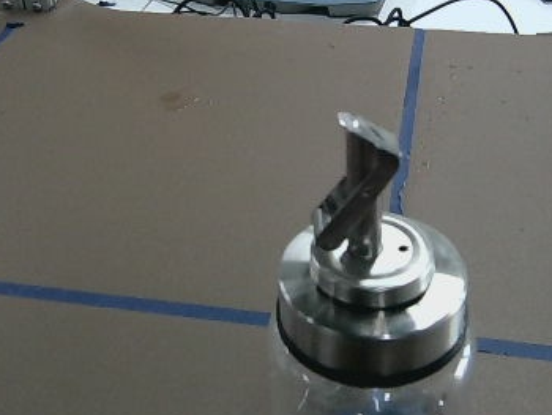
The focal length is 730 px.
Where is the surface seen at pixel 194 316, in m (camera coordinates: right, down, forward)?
(-0.045, 0.060, 0.412)

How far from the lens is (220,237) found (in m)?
0.465

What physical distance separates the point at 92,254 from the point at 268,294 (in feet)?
0.376

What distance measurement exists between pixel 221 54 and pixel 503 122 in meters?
0.264

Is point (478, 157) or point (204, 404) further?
point (478, 157)

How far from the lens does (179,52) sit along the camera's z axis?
675 mm

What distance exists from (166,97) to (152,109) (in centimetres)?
2.2

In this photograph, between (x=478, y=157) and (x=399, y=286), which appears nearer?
(x=399, y=286)

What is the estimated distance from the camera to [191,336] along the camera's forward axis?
400 mm

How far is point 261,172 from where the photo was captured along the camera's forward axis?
52.0 centimetres

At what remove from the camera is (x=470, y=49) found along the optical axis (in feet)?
2.184

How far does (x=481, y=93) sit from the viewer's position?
1.963 ft

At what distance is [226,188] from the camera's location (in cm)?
50.6

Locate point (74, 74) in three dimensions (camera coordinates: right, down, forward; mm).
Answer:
(-177, -117, 646)

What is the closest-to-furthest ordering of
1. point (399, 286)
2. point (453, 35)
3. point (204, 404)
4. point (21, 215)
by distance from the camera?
point (399, 286)
point (204, 404)
point (21, 215)
point (453, 35)

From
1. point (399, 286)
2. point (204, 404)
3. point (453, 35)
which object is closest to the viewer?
point (399, 286)

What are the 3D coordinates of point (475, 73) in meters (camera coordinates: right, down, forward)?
(0.176, -0.118, 0.629)

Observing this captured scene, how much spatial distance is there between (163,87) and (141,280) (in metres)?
0.237

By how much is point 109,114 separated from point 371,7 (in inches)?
19.49

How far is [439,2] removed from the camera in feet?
3.325

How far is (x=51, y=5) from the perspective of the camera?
73.6 centimetres

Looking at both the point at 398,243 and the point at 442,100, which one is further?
the point at 442,100

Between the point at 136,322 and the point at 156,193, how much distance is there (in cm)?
11.9
